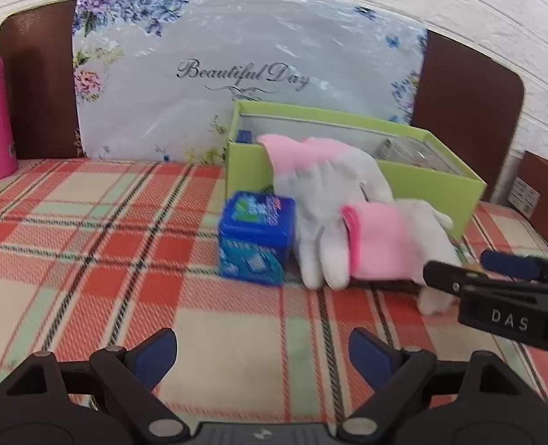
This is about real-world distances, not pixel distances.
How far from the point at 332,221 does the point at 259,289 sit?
8.3 cm

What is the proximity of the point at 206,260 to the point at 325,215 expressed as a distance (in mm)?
109

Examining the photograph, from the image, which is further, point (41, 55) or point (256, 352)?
point (41, 55)

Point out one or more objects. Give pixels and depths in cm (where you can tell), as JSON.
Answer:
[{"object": "blue packet", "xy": [258, 238], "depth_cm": 23.5}, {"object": "green open box", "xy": [422, 165]}, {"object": "floral board", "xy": [249, 72], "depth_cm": 39.3}]

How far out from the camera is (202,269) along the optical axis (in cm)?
26.8

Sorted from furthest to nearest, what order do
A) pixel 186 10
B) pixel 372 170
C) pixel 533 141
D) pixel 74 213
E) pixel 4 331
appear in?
pixel 533 141, pixel 186 10, pixel 74 213, pixel 372 170, pixel 4 331

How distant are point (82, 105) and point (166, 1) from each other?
18.8 centimetres

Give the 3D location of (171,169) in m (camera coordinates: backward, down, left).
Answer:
(-0.415, -0.071, 0.134)

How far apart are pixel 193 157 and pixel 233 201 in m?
0.230

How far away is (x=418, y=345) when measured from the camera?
0.228 meters

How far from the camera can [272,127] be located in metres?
0.422

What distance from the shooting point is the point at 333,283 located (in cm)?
24.8

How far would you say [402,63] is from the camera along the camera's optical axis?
0.387 m

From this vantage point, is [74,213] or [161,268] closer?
[161,268]

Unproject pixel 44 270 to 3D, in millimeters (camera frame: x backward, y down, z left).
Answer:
(-235, 38, 202)

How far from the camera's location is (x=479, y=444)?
0.044m

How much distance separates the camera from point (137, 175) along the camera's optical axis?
1.284 feet

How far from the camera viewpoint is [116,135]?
428 millimetres
